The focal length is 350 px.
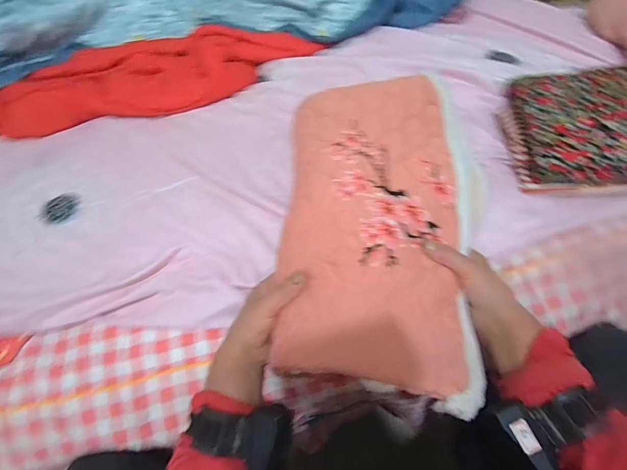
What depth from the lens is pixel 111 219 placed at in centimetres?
50.6

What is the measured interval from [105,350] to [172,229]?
0.557 feet

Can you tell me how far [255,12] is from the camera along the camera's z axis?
29.02 inches

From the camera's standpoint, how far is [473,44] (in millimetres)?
646

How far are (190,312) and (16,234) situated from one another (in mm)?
300

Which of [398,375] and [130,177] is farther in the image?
[130,177]

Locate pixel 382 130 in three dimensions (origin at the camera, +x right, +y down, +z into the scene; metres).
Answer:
(0.088, -0.133, 0.450)

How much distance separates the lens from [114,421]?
0.39 metres

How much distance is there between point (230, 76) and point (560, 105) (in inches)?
21.18

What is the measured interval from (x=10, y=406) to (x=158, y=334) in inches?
6.57

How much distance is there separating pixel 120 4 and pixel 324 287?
797mm

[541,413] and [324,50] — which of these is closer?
[541,413]

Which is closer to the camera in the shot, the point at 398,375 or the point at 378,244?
the point at 398,375

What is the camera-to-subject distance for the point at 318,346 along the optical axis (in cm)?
32.2

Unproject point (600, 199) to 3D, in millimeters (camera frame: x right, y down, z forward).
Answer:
(373, -46, 460)

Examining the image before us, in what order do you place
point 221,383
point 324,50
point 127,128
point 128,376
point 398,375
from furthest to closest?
point 324,50 → point 127,128 → point 128,376 → point 221,383 → point 398,375

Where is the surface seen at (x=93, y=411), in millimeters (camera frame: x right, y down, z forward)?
(-240, 193, 386)

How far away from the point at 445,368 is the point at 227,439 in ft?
0.66

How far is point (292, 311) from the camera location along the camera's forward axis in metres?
0.35

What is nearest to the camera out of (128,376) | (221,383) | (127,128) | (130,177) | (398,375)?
(398,375)

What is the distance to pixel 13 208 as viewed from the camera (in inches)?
20.57

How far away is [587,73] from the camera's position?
50.5 centimetres

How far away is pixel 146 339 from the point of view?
41.1cm
